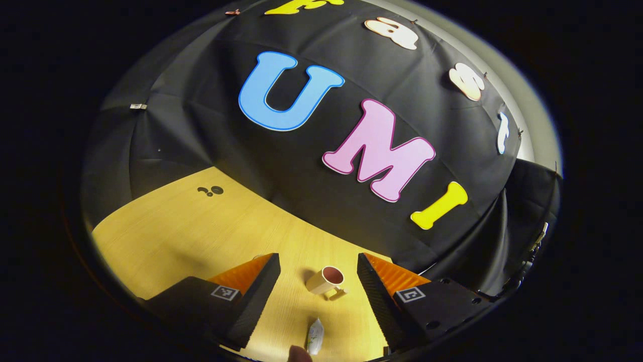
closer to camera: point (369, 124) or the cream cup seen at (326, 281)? cream cup seen at (326, 281)
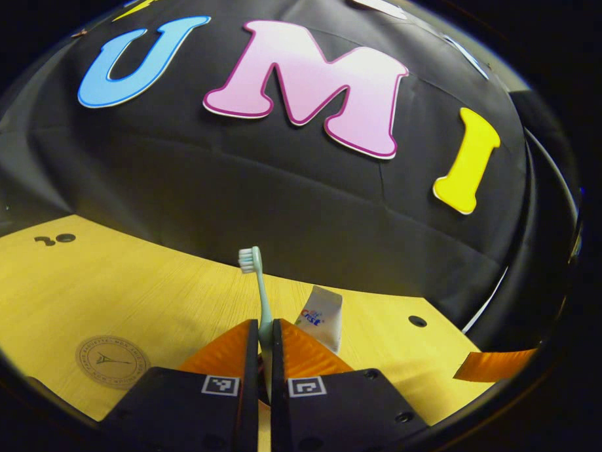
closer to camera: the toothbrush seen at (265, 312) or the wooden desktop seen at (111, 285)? toothbrush
